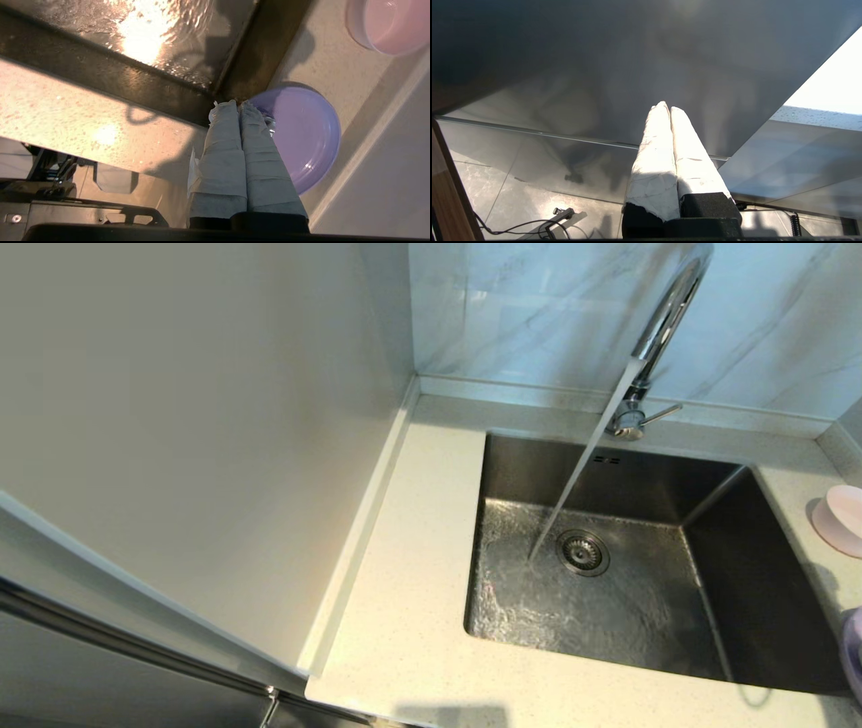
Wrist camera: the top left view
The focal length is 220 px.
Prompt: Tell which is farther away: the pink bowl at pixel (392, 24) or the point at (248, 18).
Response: the point at (248, 18)

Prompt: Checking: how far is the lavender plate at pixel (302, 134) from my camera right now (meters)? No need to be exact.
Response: about 0.35 m

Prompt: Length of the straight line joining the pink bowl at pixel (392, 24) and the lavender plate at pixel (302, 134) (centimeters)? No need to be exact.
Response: about 20 cm

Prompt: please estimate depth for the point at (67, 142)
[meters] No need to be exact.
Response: about 0.29 m

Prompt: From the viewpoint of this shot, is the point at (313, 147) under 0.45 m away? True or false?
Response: true

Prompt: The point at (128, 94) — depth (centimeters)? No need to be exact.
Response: about 33 cm

